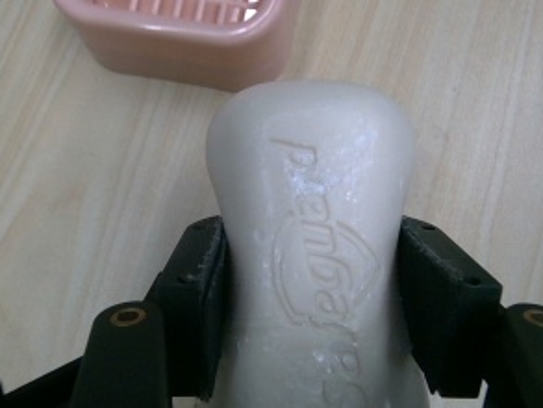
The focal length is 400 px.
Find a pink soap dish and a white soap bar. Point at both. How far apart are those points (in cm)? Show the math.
Pink soap dish: pixel (212, 43), depth: about 13.6 cm
White soap bar: pixel (310, 141), depth: about 7.4 cm
Difference across the image: about 5.4 cm
Depth difference = 13.6 - 7.4 = 6.2 cm
Straight-line distance = sqrt(difference across the image^2 + depth difference^2) = sqrt(5.4^2 + 6.2^2) = 8.2 cm
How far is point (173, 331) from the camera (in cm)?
6.8
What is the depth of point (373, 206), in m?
0.075
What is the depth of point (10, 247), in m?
0.157
